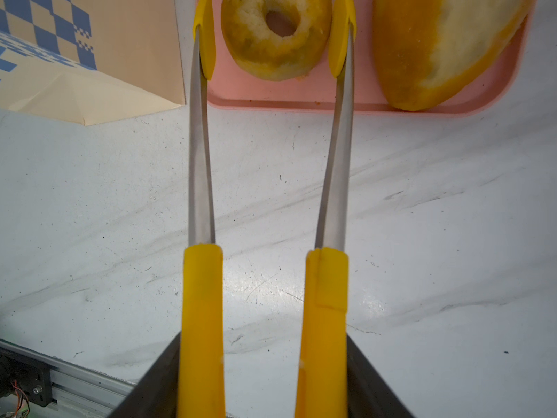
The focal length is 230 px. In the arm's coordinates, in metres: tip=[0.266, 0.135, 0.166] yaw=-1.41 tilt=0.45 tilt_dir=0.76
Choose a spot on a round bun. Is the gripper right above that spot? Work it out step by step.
Round bun: pixel (275, 57)
Going straight down, the gripper lands at: (303, 247)
Gap right in the picture ≈ -0.022 m
Gap up in the picture ≈ 0.159 m
Picture right, in the arm's axes = (cos(yaw), sin(yaw)) = (cos(-1.41), sin(-1.41)) = (0.160, -0.987)
Picture up, in the arm's axes = (-sin(yaw), cos(yaw)) = (0.987, 0.160)
Move = gap right × picture right + gap up × picture up = -0.022 × (0.160, -0.987) + 0.159 × (0.987, 0.160) = (0.153, 0.047) m
Target = tip + move = (0.266, 0.135) + (0.153, 0.047) = (0.419, 0.182) m
Length of the move = √(0.153² + 0.047²) = 0.160 m
Lined up (within 0.02 m)? 0.160 ≥ 0.02, so no
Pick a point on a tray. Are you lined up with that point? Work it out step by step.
Tray: pixel (237, 90)
Going straight down, the gripper lands at: (303, 247)
Gap right in the picture ≈ -0.070 m
Gap up in the picture ≈ 0.151 m
Picture right, in the arm's axes = (cos(yaw), sin(yaw)) = (cos(-1.41), sin(-1.41)) = (0.160, -0.987)
Picture up, in the arm's axes = (-sin(yaw), cos(yaw)) = (0.987, 0.160)
Move = gap right × picture right + gap up × picture up = -0.070 × (0.160, -0.987) + 0.151 × (0.987, 0.160) = (0.138, 0.093) m
Target = tip + move = (0.266, 0.135) + (0.138, 0.093) = (0.404, 0.228) m
Length of the move = √(0.138² + 0.093²) = 0.166 m
Lined up (within 0.02 m)? 0.166 ≥ 0.02, so no
